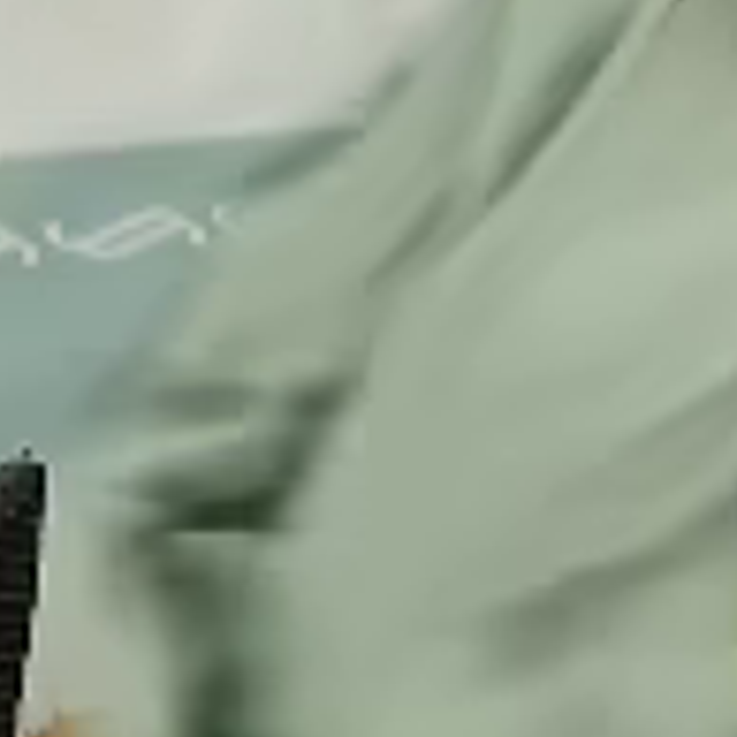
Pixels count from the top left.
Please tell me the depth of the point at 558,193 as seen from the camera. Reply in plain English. The point at 558,193 has a depth from the camera of 40.2 centimeters.
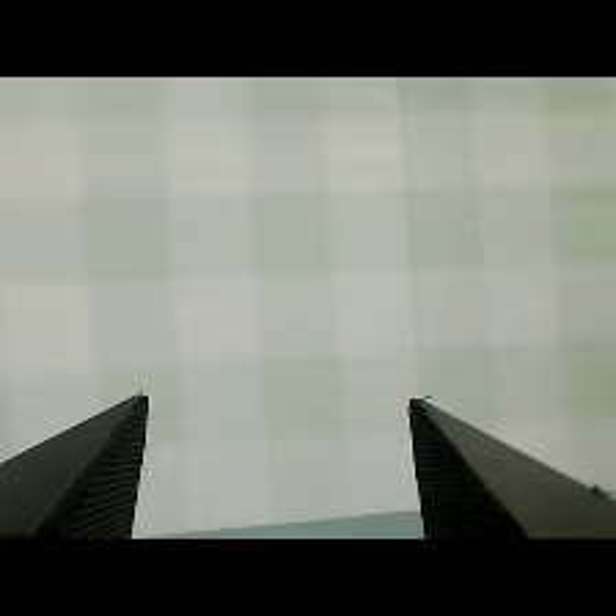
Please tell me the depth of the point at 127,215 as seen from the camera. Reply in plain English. The point at 127,215 has a depth from the camera of 31.0 centimeters.
